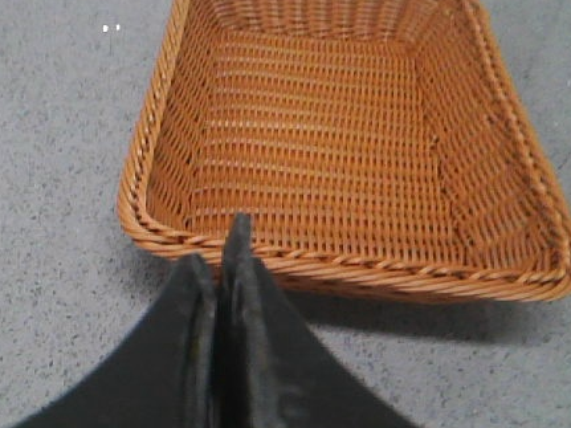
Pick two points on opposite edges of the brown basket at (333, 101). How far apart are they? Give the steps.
Real size ≈ 24.2 cm
Edges: (142, 110), (538, 146)
Size in the image = √((538 − 142)² + (146 − 110)²) = 398 px
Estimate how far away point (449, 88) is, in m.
0.492
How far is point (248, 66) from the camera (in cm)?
53.8
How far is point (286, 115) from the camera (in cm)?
49.0
